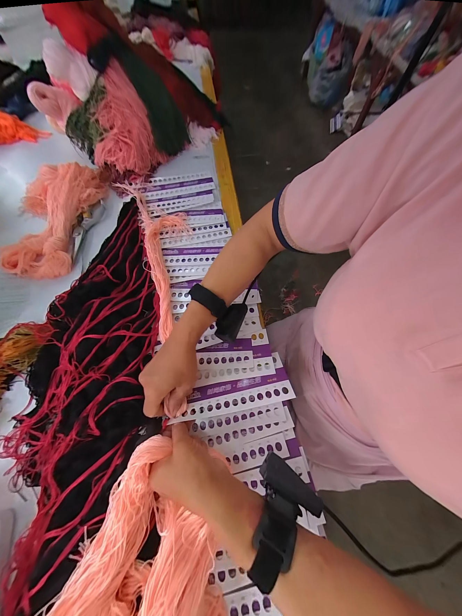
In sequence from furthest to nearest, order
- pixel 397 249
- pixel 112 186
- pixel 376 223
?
1. pixel 112 186
2. pixel 376 223
3. pixel 397 249

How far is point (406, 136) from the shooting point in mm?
155

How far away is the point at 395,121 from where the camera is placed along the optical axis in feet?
0.533

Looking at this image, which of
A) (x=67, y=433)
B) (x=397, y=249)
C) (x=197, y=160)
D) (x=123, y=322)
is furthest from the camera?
(x=197, y=160)

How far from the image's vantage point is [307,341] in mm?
402

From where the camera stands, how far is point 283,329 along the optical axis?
47.6cm

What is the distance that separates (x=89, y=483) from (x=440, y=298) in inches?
17.41

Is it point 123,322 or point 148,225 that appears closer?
point 123,322

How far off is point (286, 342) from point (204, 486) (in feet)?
1.012

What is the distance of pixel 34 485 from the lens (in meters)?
0.293

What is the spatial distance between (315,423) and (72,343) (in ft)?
1.466

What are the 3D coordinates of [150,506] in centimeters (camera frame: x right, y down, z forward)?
(-10.6, 26.3, 26.4)

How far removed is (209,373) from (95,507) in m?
0.221

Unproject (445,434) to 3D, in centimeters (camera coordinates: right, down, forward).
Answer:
(16.0, 9.4, 14.9)

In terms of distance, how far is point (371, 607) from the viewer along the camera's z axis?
16.1 cm

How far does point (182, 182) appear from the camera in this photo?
580mm

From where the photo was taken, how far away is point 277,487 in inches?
9.11

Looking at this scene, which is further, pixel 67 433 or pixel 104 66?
pixel 104 66

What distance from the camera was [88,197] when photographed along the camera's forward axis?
523 mm

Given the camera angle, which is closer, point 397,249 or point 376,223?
point 397,249

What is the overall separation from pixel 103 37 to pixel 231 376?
896mm

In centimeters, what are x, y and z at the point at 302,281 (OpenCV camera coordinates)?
(42.5, -16.1, 119.6)

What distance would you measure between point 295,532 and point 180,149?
0.916m
